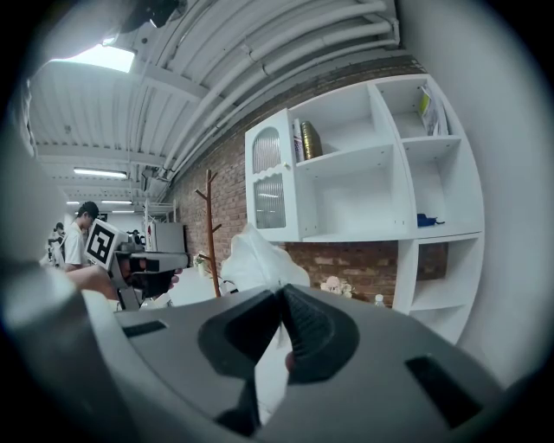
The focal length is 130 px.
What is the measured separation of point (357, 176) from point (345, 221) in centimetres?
24.3

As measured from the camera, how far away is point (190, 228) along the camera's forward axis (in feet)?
6.525

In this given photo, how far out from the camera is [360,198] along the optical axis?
59.0cm

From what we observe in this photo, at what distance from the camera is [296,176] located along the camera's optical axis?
1.733 ft

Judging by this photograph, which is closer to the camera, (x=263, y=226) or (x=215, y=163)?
(x=263, y=226)

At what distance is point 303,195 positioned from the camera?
0.570 m

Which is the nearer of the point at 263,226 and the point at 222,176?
the point at 263,226

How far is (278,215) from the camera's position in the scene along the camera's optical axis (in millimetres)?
577

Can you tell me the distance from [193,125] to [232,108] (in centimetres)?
48.1

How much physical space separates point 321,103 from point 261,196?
0.545 m

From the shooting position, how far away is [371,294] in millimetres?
606

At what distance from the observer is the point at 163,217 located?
2976mm

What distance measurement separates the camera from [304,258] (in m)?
0.851

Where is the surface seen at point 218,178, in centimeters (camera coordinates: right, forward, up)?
(-74.8, 144.7, 50.1)

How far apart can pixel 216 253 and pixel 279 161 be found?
4.575 feet

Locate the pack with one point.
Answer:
[257, 257]

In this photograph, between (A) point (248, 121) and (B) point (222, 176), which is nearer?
(A) point (248, 121)

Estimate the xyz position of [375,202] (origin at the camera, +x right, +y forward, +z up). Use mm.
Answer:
(458, 550, 84)
